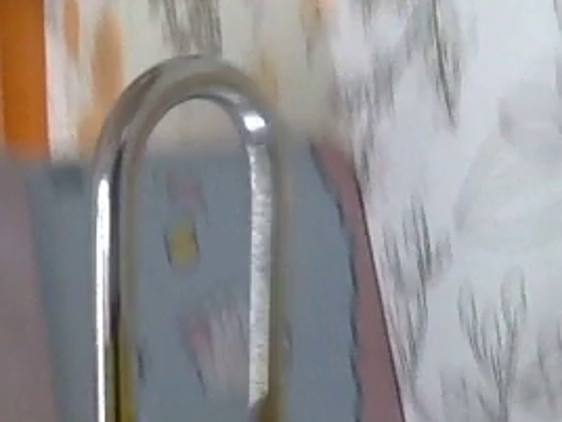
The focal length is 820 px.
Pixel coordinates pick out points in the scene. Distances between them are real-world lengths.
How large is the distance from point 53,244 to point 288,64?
66 millimetres

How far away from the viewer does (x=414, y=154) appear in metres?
0.133

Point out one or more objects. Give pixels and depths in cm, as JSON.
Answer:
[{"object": "silver shackle", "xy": [118, 372], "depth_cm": 7.4}]

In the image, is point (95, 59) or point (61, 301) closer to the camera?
point (61, 301)

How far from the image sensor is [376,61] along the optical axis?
139 mm

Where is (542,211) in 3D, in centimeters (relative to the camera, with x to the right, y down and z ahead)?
(3.4, 0.0, 11.2)

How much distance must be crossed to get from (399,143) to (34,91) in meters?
0.217

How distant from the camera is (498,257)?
11.9 centimetres

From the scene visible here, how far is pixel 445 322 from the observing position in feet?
0.428

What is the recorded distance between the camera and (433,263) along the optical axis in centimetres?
13.2

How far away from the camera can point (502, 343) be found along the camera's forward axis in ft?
0.394

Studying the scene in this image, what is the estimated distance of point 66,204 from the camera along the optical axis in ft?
0.393

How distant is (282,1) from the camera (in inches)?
6.43

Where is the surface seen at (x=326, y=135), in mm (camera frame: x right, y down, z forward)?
(8, -14, 154)

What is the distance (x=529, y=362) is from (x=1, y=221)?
0.253 ft

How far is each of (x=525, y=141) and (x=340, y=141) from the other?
0.043m

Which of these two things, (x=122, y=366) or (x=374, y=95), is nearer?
(x=122, y=366)

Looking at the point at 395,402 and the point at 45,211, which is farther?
the point at 395,402
